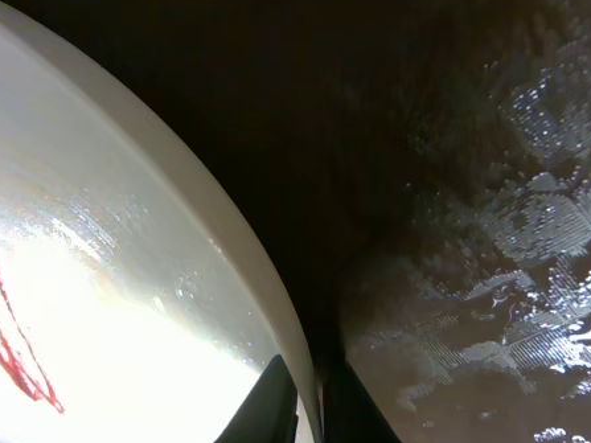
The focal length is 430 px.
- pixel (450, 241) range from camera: 0.073 m
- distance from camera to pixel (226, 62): 0.071 m
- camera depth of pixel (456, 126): 0.064 m
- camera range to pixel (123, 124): 0.078 m
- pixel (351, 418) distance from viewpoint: 0.065 m
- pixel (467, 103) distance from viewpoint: 0.062 m
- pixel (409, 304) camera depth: 0.081 m
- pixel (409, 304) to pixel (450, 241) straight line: 0.016 m
